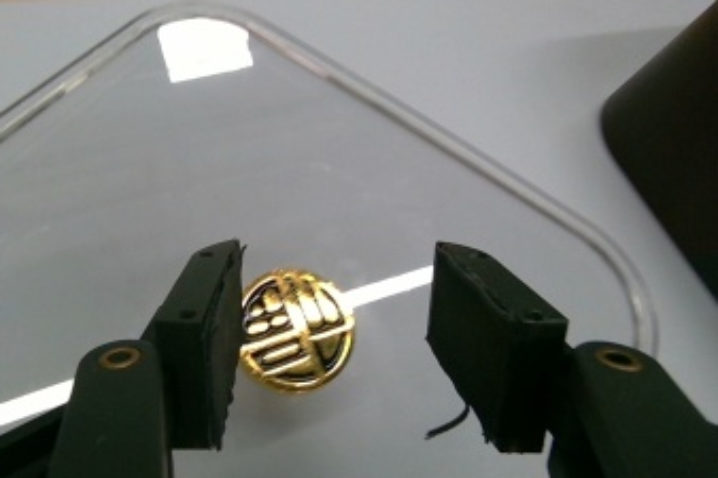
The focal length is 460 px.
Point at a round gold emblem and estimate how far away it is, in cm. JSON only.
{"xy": [298, 315], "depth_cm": 12.0}
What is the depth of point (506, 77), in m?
0.241
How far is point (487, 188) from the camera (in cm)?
20.4
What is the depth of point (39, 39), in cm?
18.9
